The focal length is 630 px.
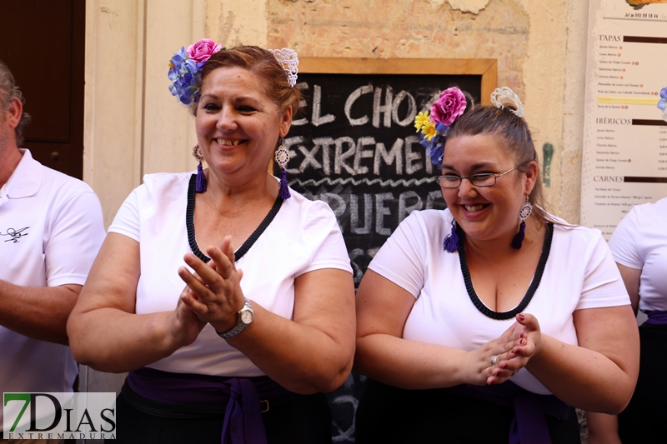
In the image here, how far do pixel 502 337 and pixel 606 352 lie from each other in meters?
0.50

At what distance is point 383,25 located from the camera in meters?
3.54

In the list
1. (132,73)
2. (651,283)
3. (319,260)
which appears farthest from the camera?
(132,73)

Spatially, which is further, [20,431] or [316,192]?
[316,192]

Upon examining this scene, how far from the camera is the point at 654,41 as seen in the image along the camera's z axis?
11.9 feet

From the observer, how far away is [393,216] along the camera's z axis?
3.58 m

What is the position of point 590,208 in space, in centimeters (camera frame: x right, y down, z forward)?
(147, -8, 363)

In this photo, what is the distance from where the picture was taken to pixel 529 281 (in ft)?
8.34

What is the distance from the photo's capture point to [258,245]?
232cm

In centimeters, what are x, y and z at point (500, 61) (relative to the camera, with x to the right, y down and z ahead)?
(95, -91, 360)

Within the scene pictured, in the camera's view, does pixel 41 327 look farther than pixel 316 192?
No

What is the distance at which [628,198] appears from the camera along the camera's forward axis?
11.9ft

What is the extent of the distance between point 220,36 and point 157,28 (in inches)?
13.8

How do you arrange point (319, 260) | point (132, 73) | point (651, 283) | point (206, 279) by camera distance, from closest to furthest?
point (206, 279) → point (319, 260) → point (651, 283) → point (132, 73)

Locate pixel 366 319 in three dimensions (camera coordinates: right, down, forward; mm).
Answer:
(133, 395, 2562)

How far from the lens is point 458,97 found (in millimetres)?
2725

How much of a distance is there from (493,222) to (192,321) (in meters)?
1.27

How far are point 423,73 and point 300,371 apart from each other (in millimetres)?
2058

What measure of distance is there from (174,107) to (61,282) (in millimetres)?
1306

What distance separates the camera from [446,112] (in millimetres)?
2721

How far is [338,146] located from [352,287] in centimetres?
135

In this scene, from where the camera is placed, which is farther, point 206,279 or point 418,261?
point 418,261

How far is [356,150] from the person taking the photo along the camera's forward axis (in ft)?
11.7
